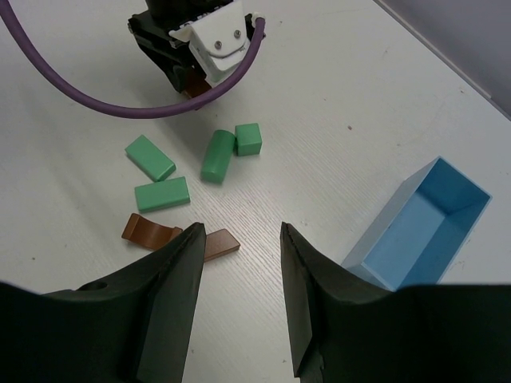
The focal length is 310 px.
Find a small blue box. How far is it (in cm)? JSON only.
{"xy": [413, 238], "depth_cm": 39.5}
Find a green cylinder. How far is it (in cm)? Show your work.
Position in the image: (220, 148)
Edge pixels: (209, 181), (226, 131)
Size in the image = sqrt((226 - 209)^2 + (181 - 131)^2) = 53 px
Physical size: about 6.5 cm
Depth = focal length * physical size / size in the image = 310 * 6.5 / 53 = 38.0 cm
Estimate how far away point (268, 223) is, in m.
0.38
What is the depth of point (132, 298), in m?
0.06
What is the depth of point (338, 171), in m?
0.42
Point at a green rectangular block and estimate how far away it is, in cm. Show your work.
Position in the image: (142, 152)
Edge pixels: (133, 142), (167, 176)
Size in the image = sqrt((167 - 133)^2 + (176 - 142)^2) = 48 px
Physical size: about 6.2 cm
Depth = focal length * physical size / size in the image = 310 * 6.2 / 48 = 40.0 cm
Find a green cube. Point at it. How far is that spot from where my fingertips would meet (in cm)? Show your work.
Where the fingertips would meet: pixel (242, 231), depth: about 14.9 cm
Green cube: pixel (249, 141), depth: about 38.4 cm
Forward = object depth - fingertip depth = 38.4 - 14.9 = 23.5 cm
Right of the fingertips: about -0.1 cm
Down from the fingertips: about -8.3 cm
Distance = sqrt(forward^2 + right^2 + down^2) = sqrt(23.5^2 + (-0.1)^2 + (-8.3)^2) = 24.9 cm
